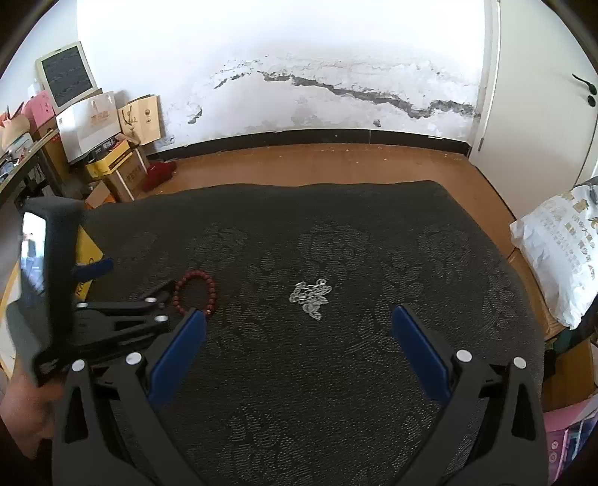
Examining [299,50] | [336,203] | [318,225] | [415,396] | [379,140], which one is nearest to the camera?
[415,396]

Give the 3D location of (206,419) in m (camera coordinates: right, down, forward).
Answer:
(-0.091, 0.169, 0.161)

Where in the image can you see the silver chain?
(311, 294)

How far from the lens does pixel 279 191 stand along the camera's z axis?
0.374 meters

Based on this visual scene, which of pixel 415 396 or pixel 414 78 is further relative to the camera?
pixel 414 78

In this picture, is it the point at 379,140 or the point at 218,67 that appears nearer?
the point at 218,67

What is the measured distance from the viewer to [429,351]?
0.071 meters

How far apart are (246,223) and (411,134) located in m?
1.456

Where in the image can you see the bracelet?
(195, 292)

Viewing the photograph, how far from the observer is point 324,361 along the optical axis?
199mm

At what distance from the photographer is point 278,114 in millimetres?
1278

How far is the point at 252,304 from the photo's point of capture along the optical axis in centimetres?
24.5

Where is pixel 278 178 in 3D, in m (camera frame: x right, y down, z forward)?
(-0.119, -0.358, 1.188)

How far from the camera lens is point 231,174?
126.4cm

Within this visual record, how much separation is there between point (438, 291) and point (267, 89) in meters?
1.406

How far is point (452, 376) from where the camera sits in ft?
0.189

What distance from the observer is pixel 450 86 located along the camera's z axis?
3.180ft

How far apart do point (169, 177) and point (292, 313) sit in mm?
1503

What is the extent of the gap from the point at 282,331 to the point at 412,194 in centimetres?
30.0
